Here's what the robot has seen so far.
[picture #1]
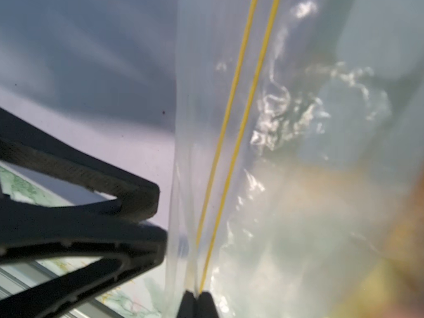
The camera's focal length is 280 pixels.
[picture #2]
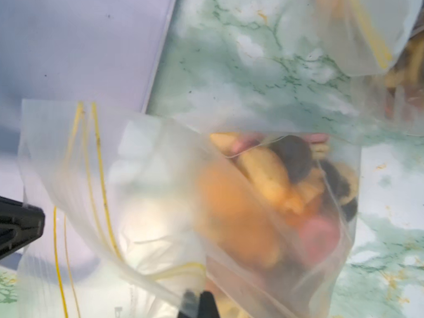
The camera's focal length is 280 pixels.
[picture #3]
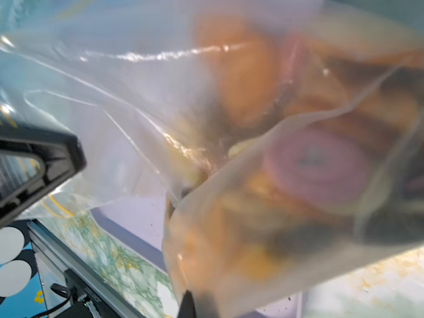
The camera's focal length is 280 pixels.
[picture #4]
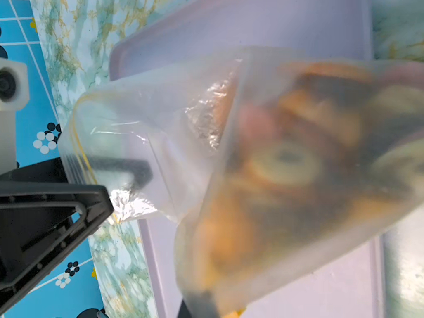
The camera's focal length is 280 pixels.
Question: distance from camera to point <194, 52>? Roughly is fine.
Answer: Roughly 221 millimetres from the viewpoint.

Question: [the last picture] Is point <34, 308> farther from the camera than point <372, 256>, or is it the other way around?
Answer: Looks like point <34, 308>.

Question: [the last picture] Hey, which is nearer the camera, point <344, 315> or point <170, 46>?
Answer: Point <344, 315> is nearer.

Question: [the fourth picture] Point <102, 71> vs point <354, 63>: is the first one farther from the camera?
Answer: Yes

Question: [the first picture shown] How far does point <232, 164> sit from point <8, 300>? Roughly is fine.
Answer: Roughly 102 millimetres in a straight line.

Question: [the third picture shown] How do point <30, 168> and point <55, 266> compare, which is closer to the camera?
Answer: The nearer one is point <30, 168>.

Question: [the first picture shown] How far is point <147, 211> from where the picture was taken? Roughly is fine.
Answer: Close to 118 millimetres.

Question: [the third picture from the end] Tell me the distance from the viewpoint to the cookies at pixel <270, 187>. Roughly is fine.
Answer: I'd say 192 millimetres.

